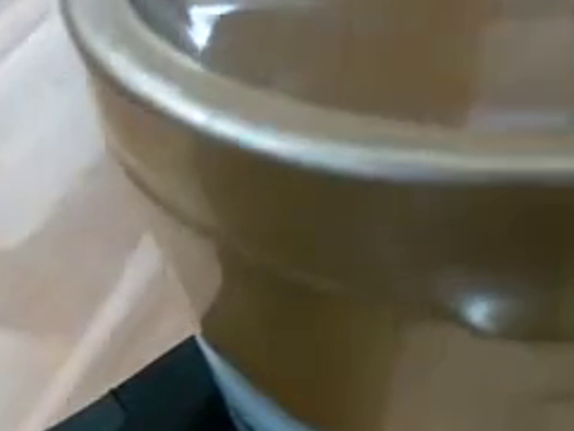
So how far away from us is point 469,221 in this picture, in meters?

0.04

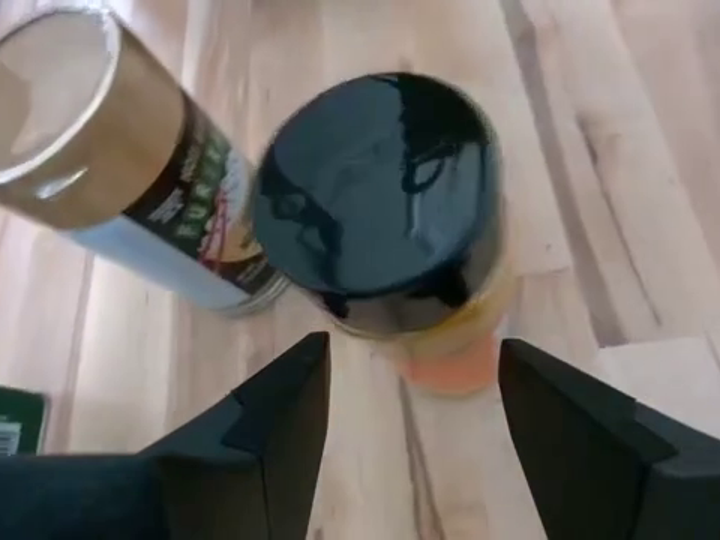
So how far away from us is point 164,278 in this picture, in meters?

0.17

